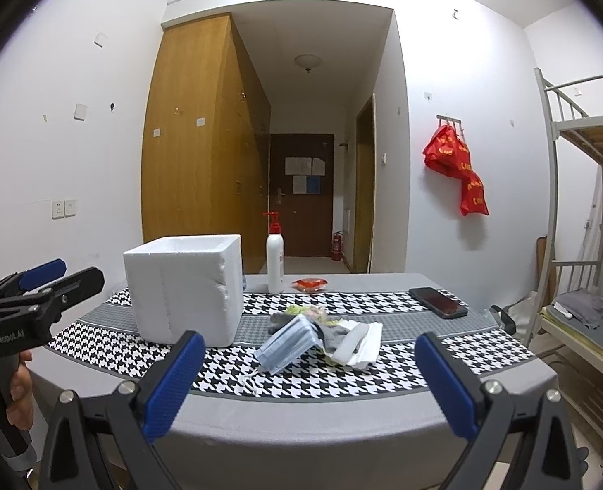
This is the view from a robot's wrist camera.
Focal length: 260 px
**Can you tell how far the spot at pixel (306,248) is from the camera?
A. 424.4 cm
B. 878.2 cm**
A. 424.4 cm

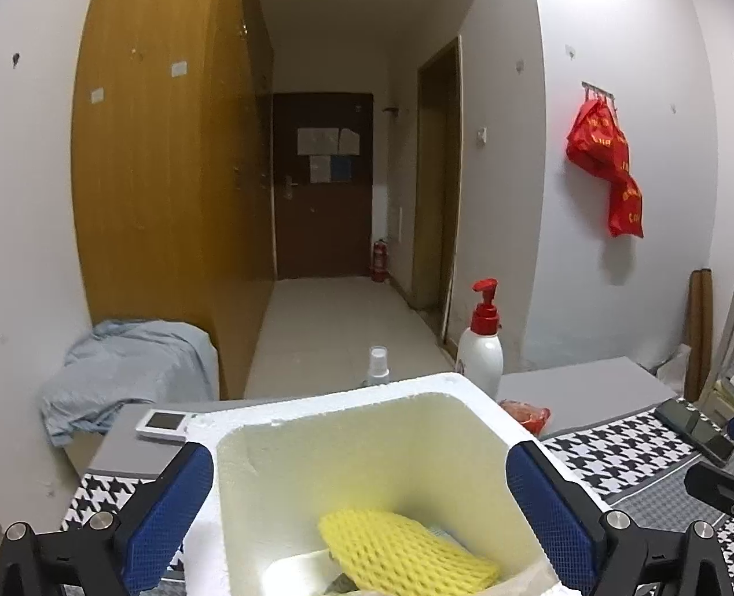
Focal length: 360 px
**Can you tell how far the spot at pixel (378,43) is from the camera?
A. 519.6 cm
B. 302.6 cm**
B. 302.6 cm

